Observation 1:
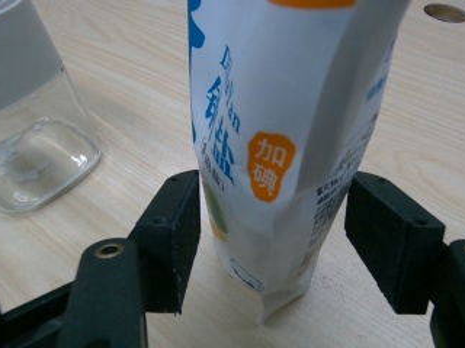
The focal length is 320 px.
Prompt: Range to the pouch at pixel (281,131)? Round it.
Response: 2 inches

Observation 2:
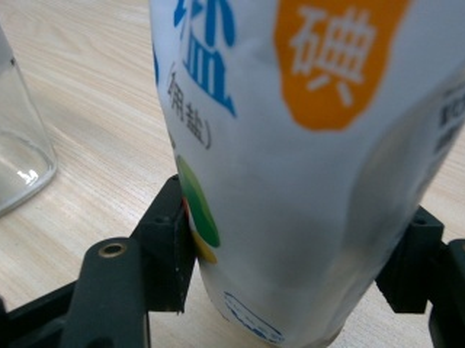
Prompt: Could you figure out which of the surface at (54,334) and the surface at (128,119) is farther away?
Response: the surface at (128,119)

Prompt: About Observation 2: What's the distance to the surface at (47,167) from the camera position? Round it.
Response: 7 inches

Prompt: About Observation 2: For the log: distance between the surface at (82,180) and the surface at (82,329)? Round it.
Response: 6 inches

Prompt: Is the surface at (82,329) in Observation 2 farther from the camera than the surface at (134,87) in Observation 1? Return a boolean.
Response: false

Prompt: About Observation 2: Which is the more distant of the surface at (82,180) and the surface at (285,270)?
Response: the surface at (82,180)

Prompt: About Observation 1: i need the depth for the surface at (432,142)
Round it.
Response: 9 inches

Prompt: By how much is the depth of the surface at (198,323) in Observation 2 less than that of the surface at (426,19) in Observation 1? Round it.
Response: 8 inches

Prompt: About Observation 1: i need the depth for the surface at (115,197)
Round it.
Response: 8 inches

